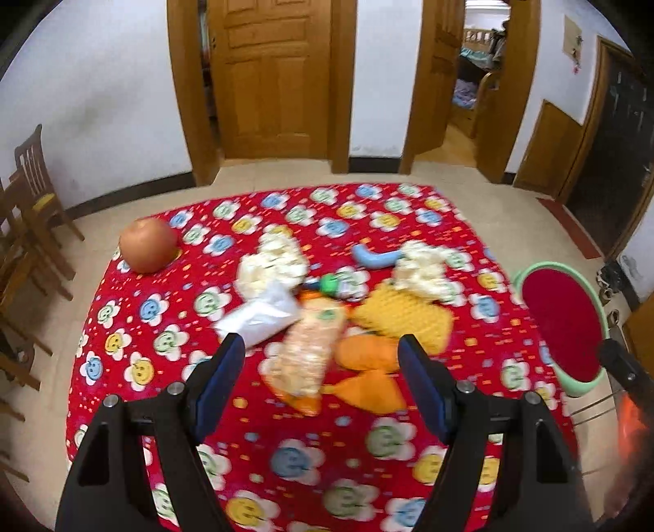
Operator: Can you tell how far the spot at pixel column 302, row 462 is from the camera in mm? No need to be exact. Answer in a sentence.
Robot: The camera sees the spot at pixel column 302, row 462 at a depth of 146 millimetres.
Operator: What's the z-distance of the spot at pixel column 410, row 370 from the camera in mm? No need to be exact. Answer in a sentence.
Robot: Looking through the camera, the spot at pixel column 410, row 370 is about 95 millimetres away.
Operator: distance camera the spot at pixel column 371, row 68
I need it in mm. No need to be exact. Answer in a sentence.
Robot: The camera sees the spot at pixel column 371, row 68 at a depth of 998 millimetres.
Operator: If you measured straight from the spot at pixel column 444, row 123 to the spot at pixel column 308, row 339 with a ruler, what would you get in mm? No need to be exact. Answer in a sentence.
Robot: Between the spot at pixel column 444, row 123 and the spot at pixel column 308, row 339, the distance is 2428 millimetres.
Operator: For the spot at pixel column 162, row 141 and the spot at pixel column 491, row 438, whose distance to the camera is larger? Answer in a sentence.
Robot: Between the spot at pixel column 162, row 141 and the spot at pixel column 491, row 438, the greater distance from the camera belongs to the spot at pixel column 162, row 141.
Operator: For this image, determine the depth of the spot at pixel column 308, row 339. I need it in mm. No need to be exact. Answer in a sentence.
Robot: In this image, the depth of the spot at pixel column 308, row 339 is roughly 196 millimetres.
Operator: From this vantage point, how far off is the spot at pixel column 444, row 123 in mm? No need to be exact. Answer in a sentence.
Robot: The depth of the spot at pixel column 444, row 123 is 1824 millimetres.
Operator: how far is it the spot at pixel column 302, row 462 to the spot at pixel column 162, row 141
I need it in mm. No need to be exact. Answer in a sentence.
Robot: The distance separating the spot at pixel column 302, row 462 and the spot at pixel column 162, row 141 is roughly 1648 millimetres.
